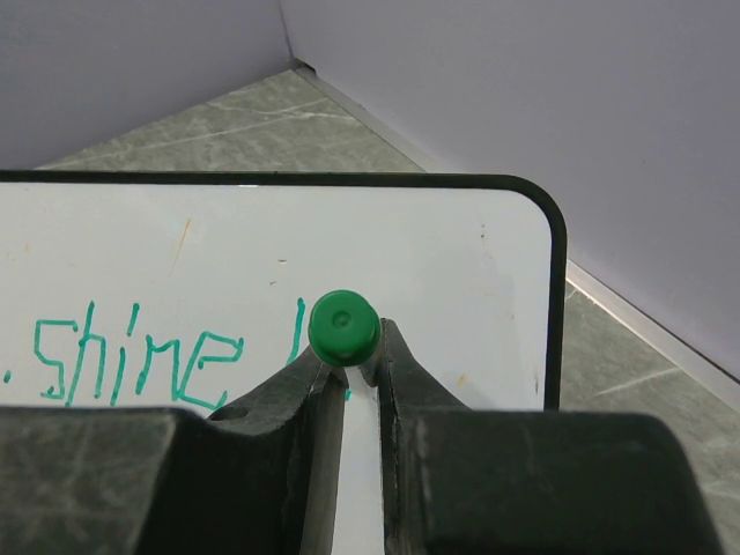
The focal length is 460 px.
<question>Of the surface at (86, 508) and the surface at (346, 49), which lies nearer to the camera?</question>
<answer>surface at (86, 508)</answer>
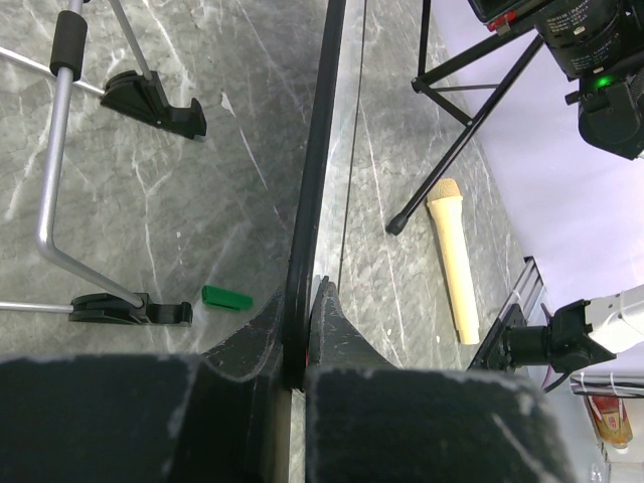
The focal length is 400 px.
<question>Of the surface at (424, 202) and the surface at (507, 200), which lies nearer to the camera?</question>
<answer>surface at (424, 202)</answer>
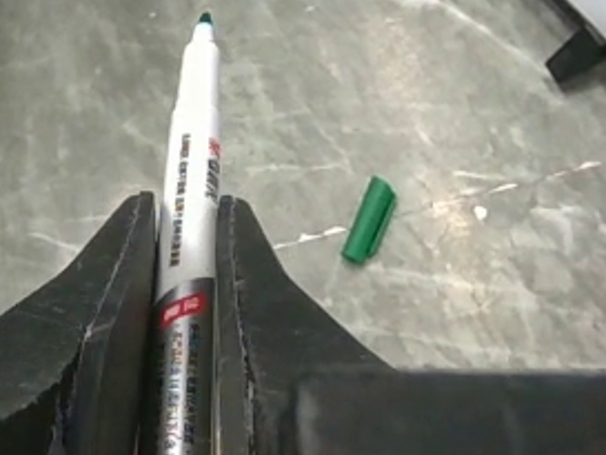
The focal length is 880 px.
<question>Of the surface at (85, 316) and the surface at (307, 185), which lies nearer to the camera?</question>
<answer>surface at (85, 316)</answer>
